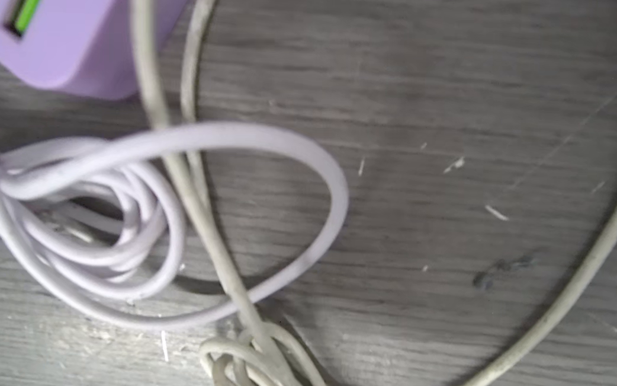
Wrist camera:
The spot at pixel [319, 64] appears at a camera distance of 11.2 cm.
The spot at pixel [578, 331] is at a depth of 11.7 cm.
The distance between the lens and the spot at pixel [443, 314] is 11.9 cm.
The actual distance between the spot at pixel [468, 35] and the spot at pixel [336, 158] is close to 4.3 cm.
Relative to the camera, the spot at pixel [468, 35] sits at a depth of 10.9 cm.
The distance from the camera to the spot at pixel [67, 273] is 11.2 cm.
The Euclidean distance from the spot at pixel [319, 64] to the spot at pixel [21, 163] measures 8.5 cm.
